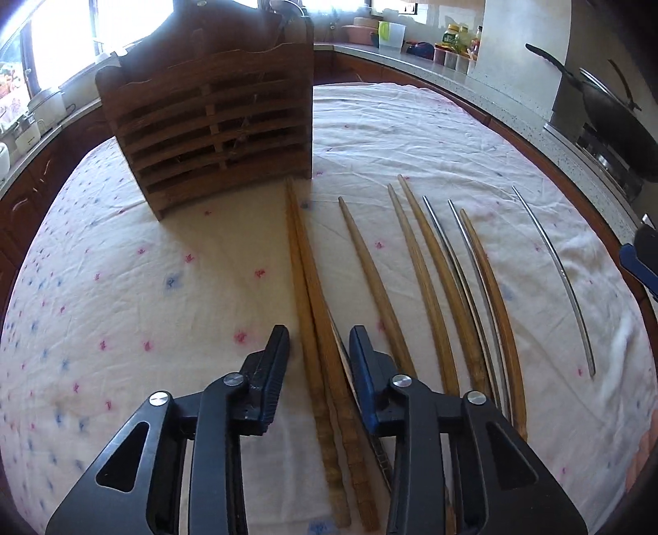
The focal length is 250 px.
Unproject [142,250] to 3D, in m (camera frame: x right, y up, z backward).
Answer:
(-0.132, 0.015, -0.159)

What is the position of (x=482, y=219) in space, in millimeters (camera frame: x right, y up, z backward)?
(144, 43, -183)

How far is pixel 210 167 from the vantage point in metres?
0.169

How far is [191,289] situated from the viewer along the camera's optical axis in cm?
14.1

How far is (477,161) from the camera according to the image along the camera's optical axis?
24.9 centimetres

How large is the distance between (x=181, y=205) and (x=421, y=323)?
0.649ft

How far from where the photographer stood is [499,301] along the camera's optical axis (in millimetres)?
136

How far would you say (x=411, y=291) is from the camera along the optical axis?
0.467 ft

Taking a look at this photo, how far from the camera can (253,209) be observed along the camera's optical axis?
7.17 inches

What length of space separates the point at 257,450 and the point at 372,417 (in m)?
0.062

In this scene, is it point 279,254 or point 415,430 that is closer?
point 415,430

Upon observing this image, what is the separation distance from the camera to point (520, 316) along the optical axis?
0.129 metres

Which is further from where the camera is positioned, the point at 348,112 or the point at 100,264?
the point at 348,112

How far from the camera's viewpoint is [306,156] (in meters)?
0.191

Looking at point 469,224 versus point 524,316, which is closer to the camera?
point 524,316

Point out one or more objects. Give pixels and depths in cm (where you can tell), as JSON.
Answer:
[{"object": "lone metal chopstick", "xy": [563, 277]}, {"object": "slatted wooden utensil holder", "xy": [205, 124], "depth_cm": 14.0}, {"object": "cloth-covered table", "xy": [123, 267], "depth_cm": 15.0}, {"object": "wok", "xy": [608, 119]}]

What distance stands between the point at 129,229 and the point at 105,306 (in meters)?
0.076

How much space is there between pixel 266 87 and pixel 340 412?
0.195m
